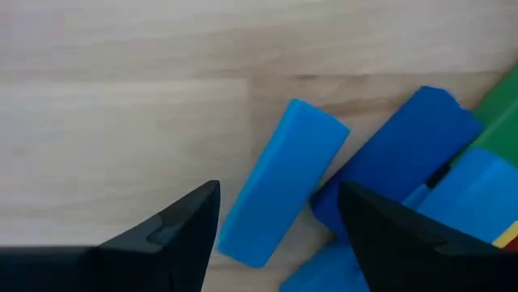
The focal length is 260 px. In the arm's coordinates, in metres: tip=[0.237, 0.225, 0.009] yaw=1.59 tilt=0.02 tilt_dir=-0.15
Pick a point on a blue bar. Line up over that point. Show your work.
Blue bar: at (279, 191)
Where the gripper would land: (285, 191)
Offset right in the picture ≈ -0.003 m
Offset up in the picture ≈ 0.002 m
Picture right, in the arm's axes = (cos(yaw), sin(yaw)) = (cos(1.59), sin(1.59)) = (-0.019, 1.000)
Picture up, in the arm's axes = (-sin(yaw), cos(yaw)) = (-1.000, -0.019)
Move = offset right × picture right + offset up × picture up = -0.003 × (-0.019, 1.000) + 0.002 × (-1.000, -0.019) = (-0.002, -0.003) m
New position = tip + move = (0.237, 0.225) + (-0.002, -0.003) = (0.235, 0.222) m
Distance to move = √((-0.002)² + (-0.003)²) = 0.004 m
Lined up before the move (within 0.02 m)? 0.004 < 0.02, so yes
